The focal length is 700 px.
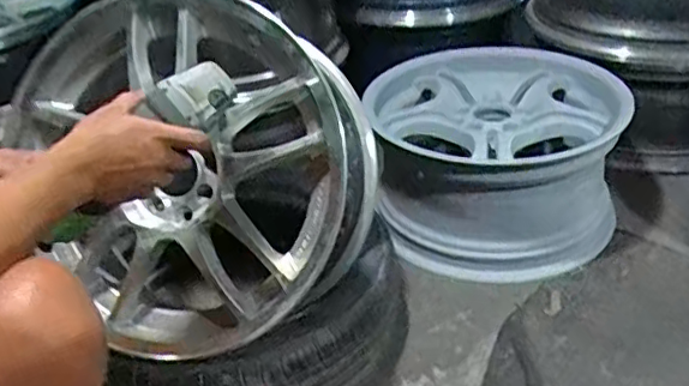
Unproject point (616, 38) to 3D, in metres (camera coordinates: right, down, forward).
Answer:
(0.566, -0.321, 1.448)

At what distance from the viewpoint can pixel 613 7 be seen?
1418 millimetres

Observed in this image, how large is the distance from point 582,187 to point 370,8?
2.178 feet

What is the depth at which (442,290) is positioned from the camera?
3.886ft

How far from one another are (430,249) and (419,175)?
6.86 inches

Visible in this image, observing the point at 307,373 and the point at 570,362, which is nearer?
the point at 307,373

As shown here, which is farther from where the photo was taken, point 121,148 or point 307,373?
point 307,373

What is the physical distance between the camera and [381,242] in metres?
1.054

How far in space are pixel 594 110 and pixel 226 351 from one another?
2.884ft

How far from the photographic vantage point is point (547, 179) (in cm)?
115.5

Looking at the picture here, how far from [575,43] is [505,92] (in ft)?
0.963

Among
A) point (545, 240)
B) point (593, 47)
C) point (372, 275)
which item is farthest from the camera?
point (593, 47)

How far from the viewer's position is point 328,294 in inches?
39.99

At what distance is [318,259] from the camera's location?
82.3 centimetres

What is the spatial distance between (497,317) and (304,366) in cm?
35.7

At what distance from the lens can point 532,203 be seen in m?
1.167

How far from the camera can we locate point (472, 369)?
3.318 ft

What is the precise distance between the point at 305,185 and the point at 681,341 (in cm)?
59.8

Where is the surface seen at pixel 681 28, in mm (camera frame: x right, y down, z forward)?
(644, -316, 1331)

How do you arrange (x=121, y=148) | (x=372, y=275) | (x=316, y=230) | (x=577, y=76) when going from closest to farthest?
(x=121, y=148) < (x=316, y=230) < (x=372, y=275) < (x=577, y=76)

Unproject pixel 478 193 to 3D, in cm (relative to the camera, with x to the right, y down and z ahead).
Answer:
(21.9, 0.1, 113.8)

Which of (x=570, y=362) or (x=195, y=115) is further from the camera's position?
(x=570, y=362)

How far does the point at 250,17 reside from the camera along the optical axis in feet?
2.586
